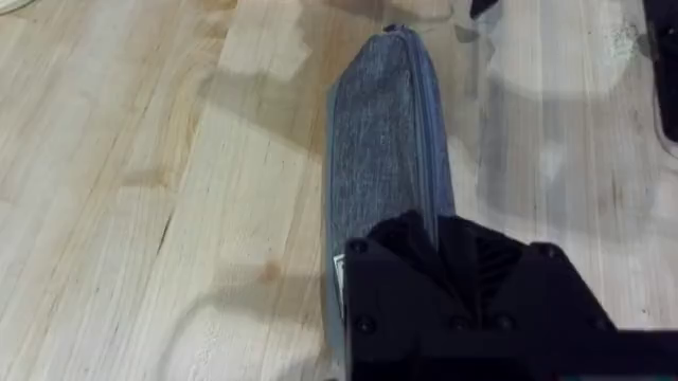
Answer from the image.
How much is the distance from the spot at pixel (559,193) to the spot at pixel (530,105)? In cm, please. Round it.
8
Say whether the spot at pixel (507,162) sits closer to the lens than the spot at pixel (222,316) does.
no
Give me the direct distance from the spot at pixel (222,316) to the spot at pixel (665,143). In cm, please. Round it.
37
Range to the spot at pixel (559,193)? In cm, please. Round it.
30
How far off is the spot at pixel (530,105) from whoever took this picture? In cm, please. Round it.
33
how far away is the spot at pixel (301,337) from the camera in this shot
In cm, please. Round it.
26
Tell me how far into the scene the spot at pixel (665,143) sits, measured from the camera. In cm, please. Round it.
32
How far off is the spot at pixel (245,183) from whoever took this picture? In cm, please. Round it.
30
